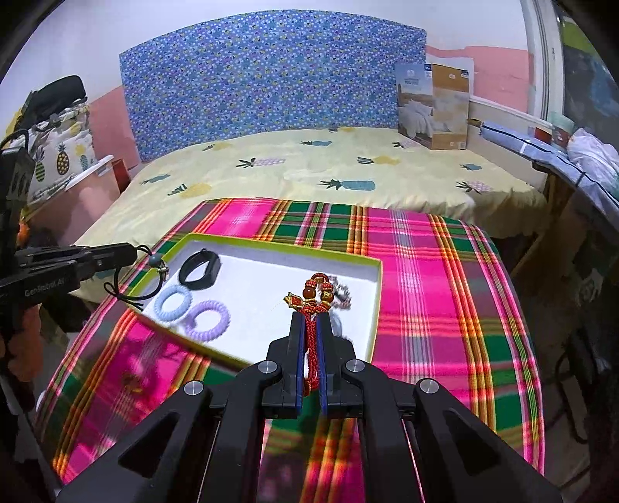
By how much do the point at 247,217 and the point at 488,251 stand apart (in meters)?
0.420

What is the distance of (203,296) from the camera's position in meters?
0.273

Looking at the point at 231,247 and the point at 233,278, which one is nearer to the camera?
the point at 233,278

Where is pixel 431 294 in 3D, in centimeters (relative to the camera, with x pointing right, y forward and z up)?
(15.0, 26.0, -4.2)

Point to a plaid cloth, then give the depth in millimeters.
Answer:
(445, 290), 261 millimeters

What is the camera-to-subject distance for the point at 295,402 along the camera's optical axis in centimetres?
6.8

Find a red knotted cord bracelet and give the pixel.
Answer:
(314, 306)

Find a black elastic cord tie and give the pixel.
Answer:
[134,284]

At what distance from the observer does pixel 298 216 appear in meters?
0.406

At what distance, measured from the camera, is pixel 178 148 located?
1.210 metres

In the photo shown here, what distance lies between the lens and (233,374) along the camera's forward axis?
19.7 cm

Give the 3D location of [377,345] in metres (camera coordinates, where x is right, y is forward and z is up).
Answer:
(0.067, 0.216, -0.084)

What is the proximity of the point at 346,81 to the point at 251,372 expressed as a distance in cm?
157.0

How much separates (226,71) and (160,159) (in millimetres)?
643

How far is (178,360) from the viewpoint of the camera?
0.676 feet

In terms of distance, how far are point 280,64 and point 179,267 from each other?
133.1cm

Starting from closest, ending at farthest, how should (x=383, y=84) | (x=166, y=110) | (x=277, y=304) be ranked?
1. (x=277, y=304)
2. (x=166, y=110)
3. (x=383, y=84)

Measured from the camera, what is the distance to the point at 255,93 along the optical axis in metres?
1.115

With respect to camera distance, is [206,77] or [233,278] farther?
[206,77]

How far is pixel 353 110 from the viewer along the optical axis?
1273 mm
